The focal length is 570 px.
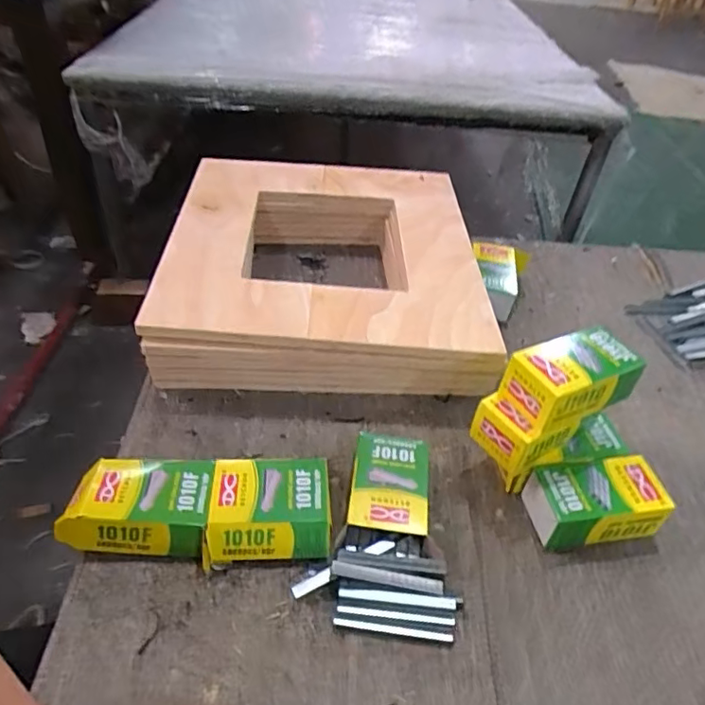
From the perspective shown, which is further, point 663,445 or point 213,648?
point 663,445

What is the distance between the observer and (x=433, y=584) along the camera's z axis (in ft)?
1.658

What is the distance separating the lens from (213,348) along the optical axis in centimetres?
61.3

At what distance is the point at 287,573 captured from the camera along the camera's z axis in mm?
514

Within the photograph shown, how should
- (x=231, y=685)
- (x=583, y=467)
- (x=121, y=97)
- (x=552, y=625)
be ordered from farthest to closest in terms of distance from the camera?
(x=121, y=97)
(x=583, y=467)
(x=552, y=625)
(x=231, y=685)

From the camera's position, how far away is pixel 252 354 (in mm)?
622

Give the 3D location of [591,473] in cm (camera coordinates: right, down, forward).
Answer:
(23.8, 12.1, 56.6)

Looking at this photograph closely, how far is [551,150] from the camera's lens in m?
1.389

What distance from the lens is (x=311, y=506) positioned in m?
0.538

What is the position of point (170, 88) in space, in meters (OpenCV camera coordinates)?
(-0.367, -0.533, 1.141)

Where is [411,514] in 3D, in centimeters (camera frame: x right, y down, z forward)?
(5.5, 15.2, 53.3)

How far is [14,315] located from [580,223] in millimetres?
1554

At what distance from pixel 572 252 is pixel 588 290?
0.363ft

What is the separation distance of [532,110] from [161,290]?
927mm

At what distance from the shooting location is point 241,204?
0.828 m

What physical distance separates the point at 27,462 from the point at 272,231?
30.06 inches

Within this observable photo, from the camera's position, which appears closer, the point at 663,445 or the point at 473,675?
the point at 473,675

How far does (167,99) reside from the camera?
47.66 inches

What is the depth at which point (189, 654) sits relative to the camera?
1.504 feet

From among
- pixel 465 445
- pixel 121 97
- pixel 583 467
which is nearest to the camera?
pixel 583 467

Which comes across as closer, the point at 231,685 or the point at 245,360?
the point at 231,685

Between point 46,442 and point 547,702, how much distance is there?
3.777ft

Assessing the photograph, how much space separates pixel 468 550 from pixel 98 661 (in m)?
0.329
